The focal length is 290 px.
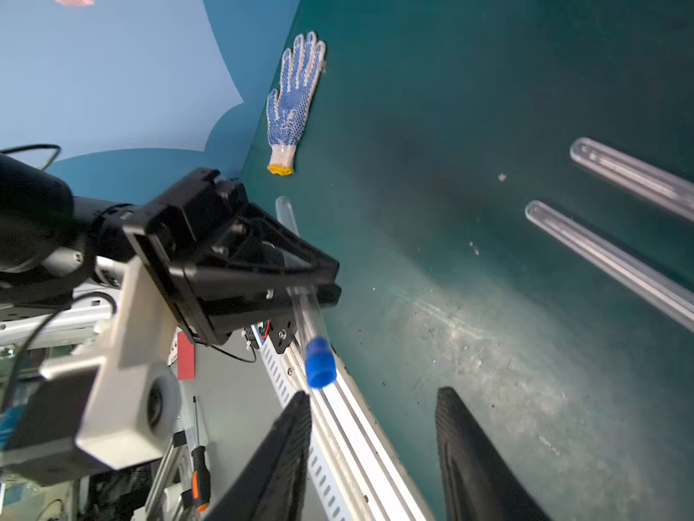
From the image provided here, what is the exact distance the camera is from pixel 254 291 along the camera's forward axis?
0.161 m

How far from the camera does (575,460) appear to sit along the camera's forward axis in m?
0.189

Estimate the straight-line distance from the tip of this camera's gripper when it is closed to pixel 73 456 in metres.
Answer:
0.103

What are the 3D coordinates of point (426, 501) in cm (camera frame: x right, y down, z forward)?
(7.2, 19.9, 26.7)

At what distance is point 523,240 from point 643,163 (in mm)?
81

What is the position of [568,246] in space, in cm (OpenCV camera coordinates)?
(15.8, -0.9, 19.6)

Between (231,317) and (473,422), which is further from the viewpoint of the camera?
(231,317)

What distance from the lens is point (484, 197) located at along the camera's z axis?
0.241 meters

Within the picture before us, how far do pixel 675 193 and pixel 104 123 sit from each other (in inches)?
29.76

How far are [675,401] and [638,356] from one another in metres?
0.025

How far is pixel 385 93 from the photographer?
0.332 meters

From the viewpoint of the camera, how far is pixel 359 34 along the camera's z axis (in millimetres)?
372

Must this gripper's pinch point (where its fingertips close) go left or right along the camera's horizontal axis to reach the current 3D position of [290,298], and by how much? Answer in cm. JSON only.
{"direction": "left", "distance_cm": 3.9}

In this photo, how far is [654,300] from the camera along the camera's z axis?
0.537ft

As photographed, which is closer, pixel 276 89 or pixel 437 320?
pixel 437 320

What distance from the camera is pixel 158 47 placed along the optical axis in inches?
19.42

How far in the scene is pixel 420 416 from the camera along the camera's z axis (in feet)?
0.900

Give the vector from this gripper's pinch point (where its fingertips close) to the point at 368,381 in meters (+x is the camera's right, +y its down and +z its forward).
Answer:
(0.018, 0.076, 0.226)

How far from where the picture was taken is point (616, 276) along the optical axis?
17.7 centimetres

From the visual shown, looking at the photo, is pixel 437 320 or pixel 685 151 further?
pixel 437 320

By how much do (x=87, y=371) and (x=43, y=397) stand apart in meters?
0.014

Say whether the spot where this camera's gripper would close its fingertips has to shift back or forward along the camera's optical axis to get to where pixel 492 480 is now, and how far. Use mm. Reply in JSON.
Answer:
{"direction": "back", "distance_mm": 38}

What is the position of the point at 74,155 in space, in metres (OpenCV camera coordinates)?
(-0.490, -0.178, 0.554)

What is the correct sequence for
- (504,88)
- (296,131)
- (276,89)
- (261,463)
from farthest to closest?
(276,89) > (296,131) > (504,88) > (261,463)

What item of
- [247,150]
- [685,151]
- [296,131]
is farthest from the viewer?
[247,150]

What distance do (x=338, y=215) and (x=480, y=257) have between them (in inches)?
7.59

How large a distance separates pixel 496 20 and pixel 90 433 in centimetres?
36.1
